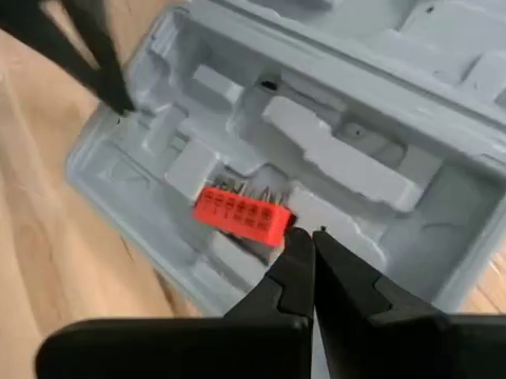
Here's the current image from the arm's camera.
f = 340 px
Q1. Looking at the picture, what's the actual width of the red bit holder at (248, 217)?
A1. I'd say 0.018 metres.

